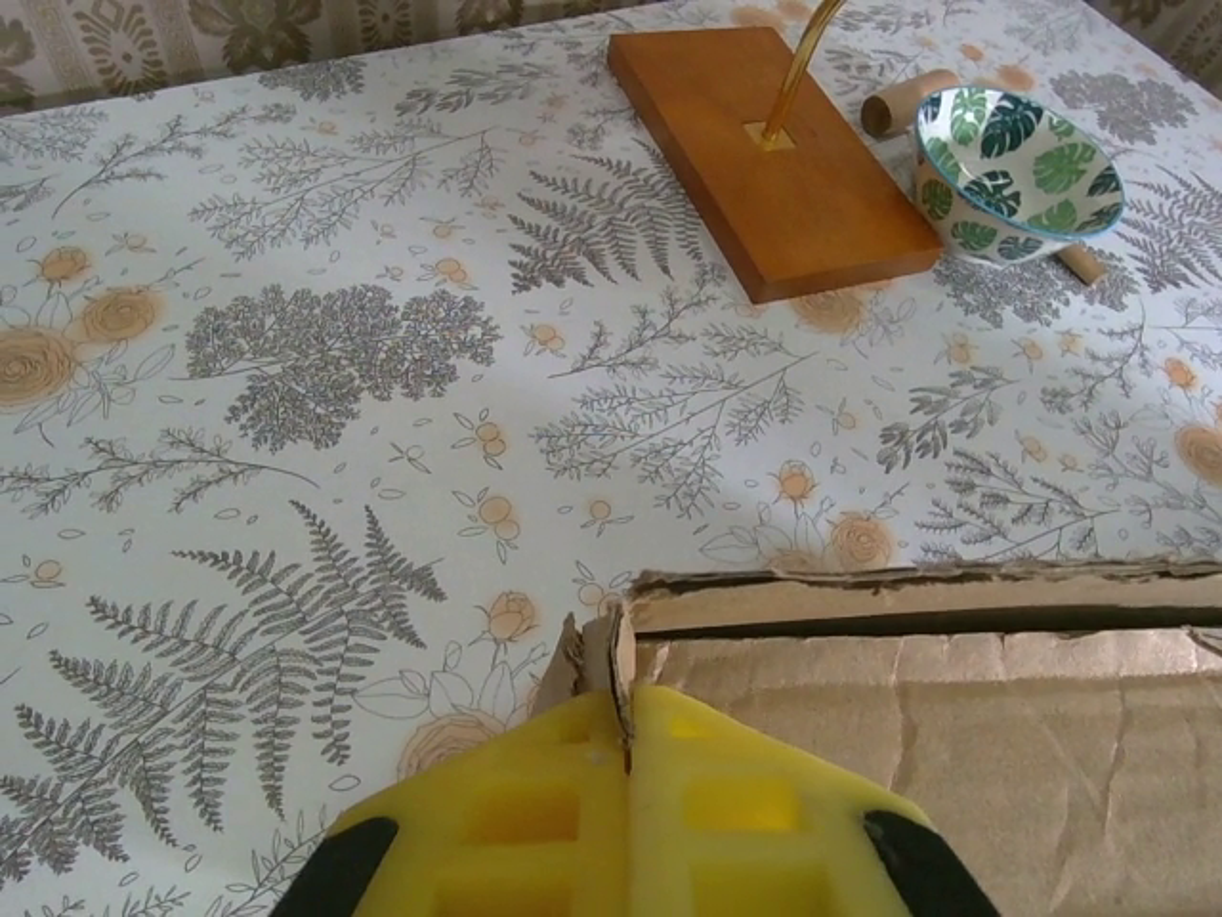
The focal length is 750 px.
1. The leaf-patterned bowl seen at [1016, 172] width? Round it.
0.12 meters.
2. Tell me how far into the scene the leaf-patterned bowl seen at [1016, 172] sits, measured from the camera. Round it.
0.45 meters.
